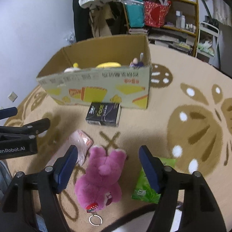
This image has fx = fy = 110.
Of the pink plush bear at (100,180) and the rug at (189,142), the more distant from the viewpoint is the rug.
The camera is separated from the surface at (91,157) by 17.4 centimetres.
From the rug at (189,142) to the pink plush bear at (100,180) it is 17.7 centimetres.
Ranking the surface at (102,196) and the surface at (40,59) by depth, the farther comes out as the surface at (40,59).
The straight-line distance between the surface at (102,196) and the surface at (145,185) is 6.5 centimetres.
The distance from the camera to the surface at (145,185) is 13.6 centimetres.
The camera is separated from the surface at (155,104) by 23.8 centimetres.
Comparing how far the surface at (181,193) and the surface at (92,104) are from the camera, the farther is the surface at (92,104).
